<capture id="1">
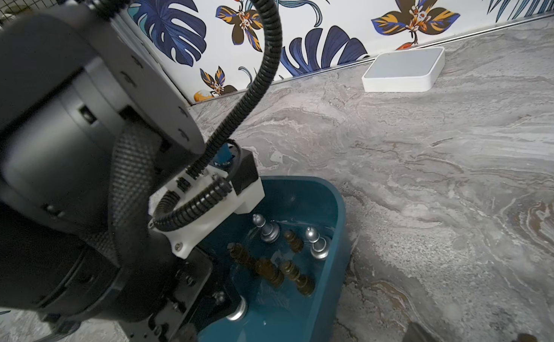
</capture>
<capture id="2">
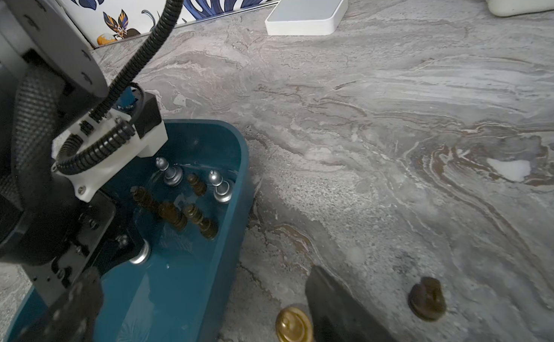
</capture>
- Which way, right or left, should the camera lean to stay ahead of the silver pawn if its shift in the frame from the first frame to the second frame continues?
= left
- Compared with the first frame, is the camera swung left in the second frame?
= no
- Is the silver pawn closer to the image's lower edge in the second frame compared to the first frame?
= no
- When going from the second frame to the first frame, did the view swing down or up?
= up
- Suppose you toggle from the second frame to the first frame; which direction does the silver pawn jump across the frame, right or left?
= right
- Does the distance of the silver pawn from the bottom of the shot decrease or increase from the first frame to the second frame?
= increase
